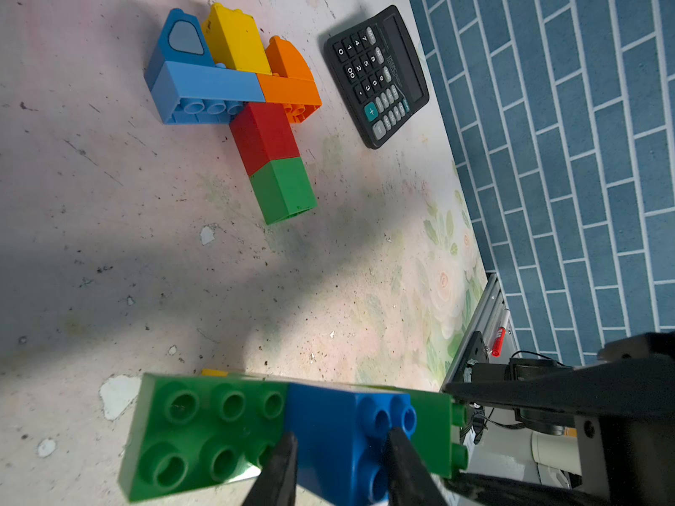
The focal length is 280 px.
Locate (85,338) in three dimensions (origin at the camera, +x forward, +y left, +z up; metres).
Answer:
(0.144, 0.129, -0.041)

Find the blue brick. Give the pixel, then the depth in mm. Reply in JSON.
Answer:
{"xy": [326, 412], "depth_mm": 93}

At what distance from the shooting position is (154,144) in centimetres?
18.4

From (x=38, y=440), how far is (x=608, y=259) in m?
0.780

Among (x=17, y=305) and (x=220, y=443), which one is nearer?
(x=220, y=443)

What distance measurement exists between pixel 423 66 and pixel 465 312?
0.429m

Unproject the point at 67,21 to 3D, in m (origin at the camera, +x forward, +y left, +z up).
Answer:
(0.165, 0.147, 0.118)

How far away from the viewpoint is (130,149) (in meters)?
0.174

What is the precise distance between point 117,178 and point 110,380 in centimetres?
10.5

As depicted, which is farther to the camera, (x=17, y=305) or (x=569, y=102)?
(x=569, y=102)

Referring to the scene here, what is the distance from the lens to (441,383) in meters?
0.398

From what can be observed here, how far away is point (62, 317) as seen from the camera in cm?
13.9

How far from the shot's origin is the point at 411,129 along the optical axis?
1.497ft

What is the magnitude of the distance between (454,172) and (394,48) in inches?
10.49

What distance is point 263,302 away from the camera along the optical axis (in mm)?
218

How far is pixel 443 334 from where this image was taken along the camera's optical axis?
42.7 centimetres

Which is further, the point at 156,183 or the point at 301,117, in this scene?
the point at 301,117

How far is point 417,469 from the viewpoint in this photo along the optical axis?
0.227 ft
